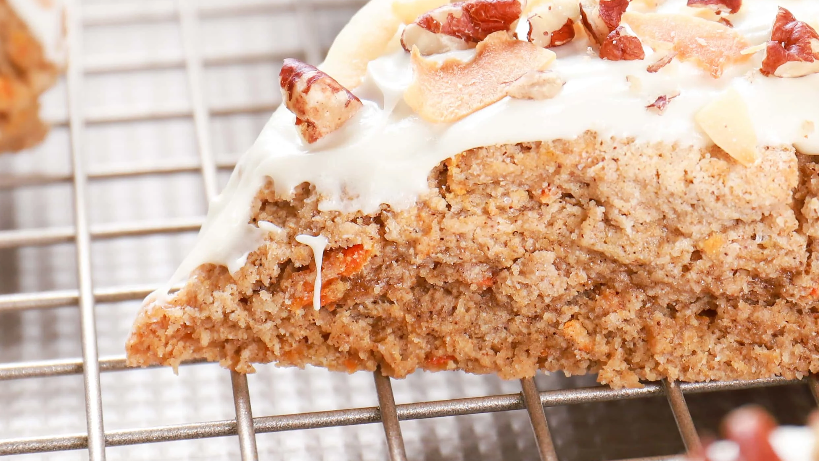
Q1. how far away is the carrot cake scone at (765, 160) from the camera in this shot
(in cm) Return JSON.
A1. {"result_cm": 27.9}

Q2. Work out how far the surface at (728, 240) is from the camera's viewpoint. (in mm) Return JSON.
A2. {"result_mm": 284}

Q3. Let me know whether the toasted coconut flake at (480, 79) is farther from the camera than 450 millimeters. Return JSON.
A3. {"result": false}

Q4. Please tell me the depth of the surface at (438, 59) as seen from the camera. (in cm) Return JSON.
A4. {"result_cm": 28.5}

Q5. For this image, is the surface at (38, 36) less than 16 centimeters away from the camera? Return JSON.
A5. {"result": false}

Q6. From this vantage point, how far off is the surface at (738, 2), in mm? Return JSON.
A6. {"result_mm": 290}

